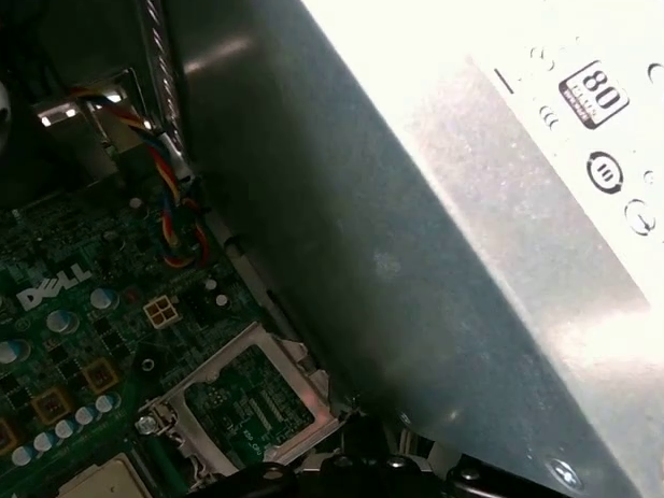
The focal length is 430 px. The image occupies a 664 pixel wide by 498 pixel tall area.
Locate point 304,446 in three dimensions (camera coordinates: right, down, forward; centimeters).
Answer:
(-1.1, 8.1, 17.2)

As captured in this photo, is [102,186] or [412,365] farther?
[102,186]

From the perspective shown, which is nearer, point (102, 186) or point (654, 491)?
point (654, 491)

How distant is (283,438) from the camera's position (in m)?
0.175

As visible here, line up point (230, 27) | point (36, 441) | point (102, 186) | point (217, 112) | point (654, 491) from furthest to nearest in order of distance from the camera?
point (102, 186), point (36, 441), point (217, 112), point (230, 27), point (654, 491)

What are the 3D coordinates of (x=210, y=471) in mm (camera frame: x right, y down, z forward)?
(-47, 87, 163)

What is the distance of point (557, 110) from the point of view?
62 millimetres

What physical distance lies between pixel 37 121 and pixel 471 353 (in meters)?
0.113

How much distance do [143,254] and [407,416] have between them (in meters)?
0.125

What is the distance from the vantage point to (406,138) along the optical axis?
0.182 ft

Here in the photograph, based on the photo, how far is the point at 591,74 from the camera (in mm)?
66

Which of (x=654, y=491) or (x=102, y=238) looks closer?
(x=654, y=491)

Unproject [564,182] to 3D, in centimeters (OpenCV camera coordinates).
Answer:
(3.3, -0.9, 5.9)

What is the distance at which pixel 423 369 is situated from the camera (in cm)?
9.0

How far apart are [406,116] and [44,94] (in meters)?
0.086

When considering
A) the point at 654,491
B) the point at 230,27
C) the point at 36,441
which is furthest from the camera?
the point at 36,441

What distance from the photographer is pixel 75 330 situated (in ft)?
0.542

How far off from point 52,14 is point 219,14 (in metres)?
0.073

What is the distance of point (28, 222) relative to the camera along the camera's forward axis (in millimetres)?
171

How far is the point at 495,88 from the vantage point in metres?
0.060

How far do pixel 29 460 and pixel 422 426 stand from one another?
0.137m

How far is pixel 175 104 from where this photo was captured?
6.00 inches

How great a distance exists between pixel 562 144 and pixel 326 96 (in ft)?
0.116
